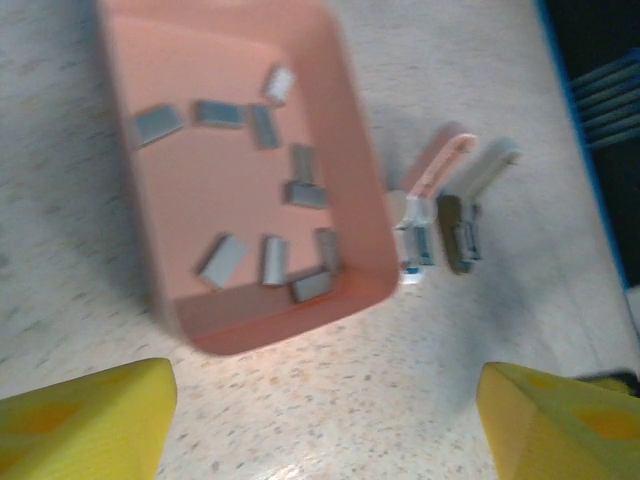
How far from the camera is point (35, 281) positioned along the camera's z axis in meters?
0.151

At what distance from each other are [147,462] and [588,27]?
821mm

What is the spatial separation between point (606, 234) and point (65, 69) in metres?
0.700

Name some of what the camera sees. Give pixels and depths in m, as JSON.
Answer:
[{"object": "tray", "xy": [281, 324], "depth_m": 0.189}]

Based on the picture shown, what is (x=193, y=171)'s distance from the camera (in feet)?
0.652

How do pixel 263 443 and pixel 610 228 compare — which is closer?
pixel 263 443

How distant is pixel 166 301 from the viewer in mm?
138

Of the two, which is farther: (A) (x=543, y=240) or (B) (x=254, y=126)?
(A) (x=543, y=240)

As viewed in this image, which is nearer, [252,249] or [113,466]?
[113,466]

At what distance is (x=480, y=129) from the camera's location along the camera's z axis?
409 millimetres

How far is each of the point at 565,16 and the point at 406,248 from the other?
0.640 metres

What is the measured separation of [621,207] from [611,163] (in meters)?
0.073

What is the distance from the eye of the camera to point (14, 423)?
0.065 metres

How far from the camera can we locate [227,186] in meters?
0.209

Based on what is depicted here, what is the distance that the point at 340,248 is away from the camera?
24.6cm

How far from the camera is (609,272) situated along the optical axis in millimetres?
564

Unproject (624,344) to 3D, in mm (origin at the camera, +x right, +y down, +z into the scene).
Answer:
(424, 146, 535)

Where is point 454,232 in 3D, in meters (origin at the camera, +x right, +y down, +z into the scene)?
(0.109, -0.006, 0.316)
